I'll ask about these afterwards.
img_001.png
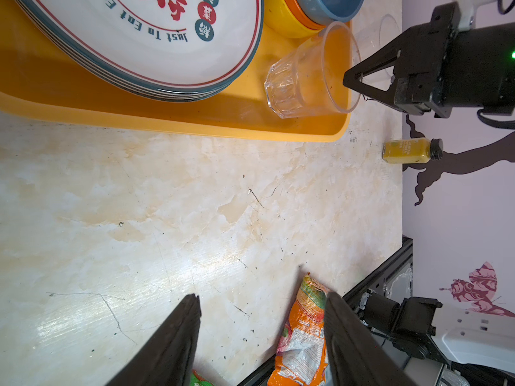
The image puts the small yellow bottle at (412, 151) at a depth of forty-seven centimetres.
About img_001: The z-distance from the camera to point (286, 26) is twenty-four centimetres.
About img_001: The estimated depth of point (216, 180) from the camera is twenty-five centimetres.
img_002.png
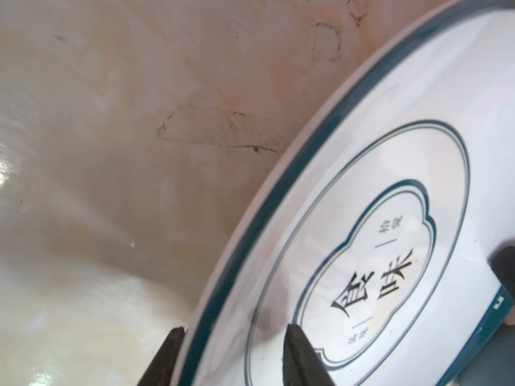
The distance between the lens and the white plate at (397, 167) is ten centimetres.
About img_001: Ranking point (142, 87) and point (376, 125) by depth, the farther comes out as point (376, 125).
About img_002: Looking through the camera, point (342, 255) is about eleven centimetres away.
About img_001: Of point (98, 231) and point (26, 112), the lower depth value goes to point (26, 112).
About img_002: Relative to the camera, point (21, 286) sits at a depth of nine centimetres.
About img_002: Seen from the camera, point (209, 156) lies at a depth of ten centimetres.
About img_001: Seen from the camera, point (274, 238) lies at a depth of thirty-two centimetres.
